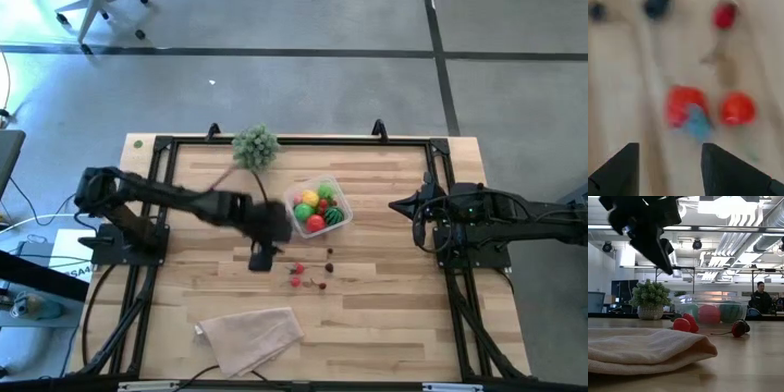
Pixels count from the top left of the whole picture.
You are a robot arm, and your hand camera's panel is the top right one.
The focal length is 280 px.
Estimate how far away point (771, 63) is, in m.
0.233
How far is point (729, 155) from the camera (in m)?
0.094
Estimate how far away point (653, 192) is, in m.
0.207
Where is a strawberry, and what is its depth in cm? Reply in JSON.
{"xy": [684, 106], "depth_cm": 20.0}
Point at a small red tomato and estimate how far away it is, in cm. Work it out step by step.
Location: (738, 108)
Endpoints: (720, 108), (756, 108)
Size in the image = 756 − 720 = 36 px
Real size ≈ 2.6 cm
Distance from the camera = focal length × real size ÷ size in the image = 280 × 2.6 ÷ 36 = 20.2 cm
